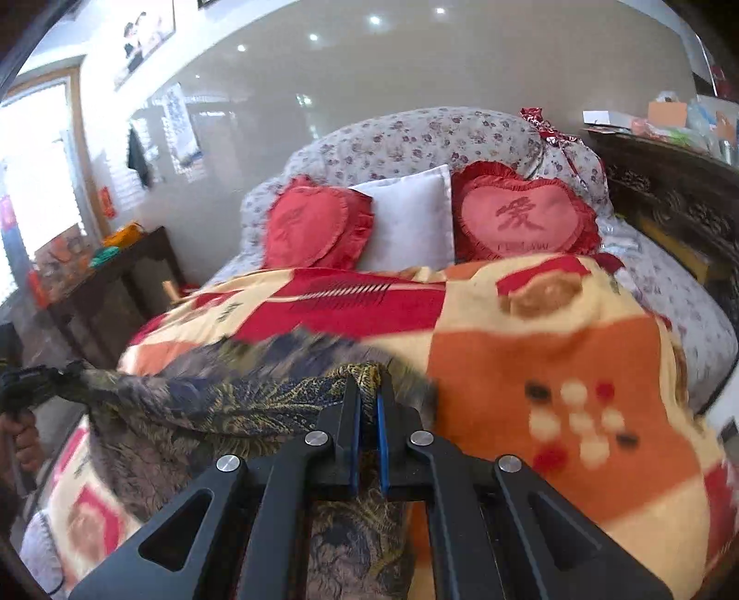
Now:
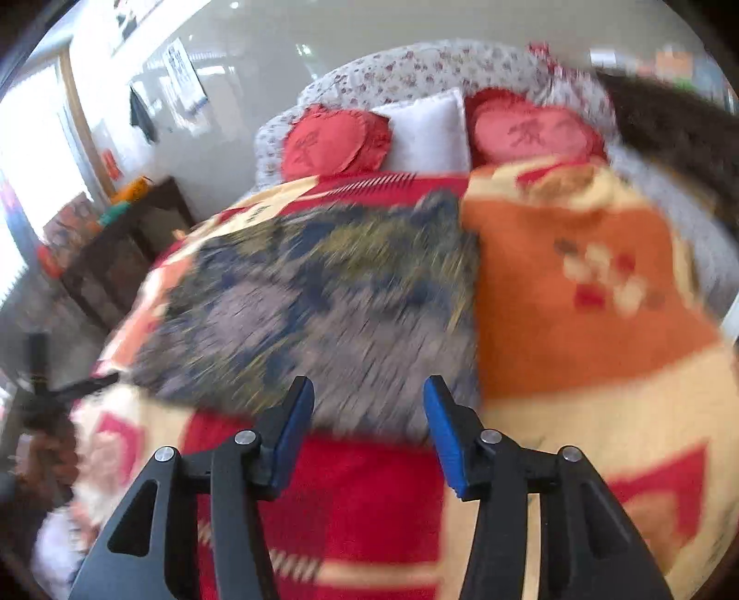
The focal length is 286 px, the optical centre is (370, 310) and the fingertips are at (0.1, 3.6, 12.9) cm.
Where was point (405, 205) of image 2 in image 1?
[372, 334]
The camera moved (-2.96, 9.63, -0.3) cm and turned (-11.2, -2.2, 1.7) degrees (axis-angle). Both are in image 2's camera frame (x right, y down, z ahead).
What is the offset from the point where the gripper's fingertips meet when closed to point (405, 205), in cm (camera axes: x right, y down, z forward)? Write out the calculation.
Match in image 1: (372, 334)
Lens distortion: too large to triangulate
Estimated depth: about 32.9 cm
Right of the camera: about 4.3 cm
Down from the camera: about -12.9 cm
From the fingertips = (right, down, depth) - fingertips = (4.3, -12.9, 32.9) - (0.1, 3.6, 12.9) = (4.2, -16.5, 20.0) cm
Is that point where the fingertips would close? no
